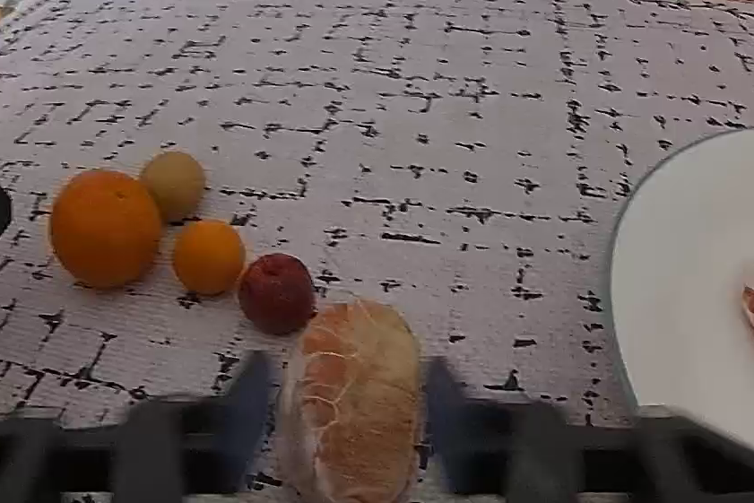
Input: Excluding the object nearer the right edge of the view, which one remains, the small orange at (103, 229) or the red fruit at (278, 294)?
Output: The small orange.
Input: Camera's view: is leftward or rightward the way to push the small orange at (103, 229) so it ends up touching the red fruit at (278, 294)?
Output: Rightward.
